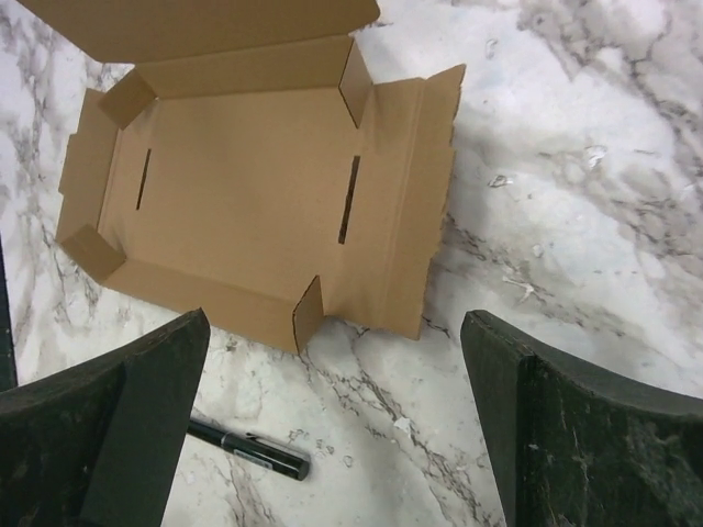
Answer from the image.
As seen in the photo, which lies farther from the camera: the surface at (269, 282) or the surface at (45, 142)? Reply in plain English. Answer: The surface at (45, 142) is deeper.
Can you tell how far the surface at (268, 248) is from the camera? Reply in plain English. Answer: Roughly 265 mm.
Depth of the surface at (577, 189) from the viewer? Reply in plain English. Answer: Looks like 205 mm.
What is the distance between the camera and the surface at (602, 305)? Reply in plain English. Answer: 191 mm, roughly.
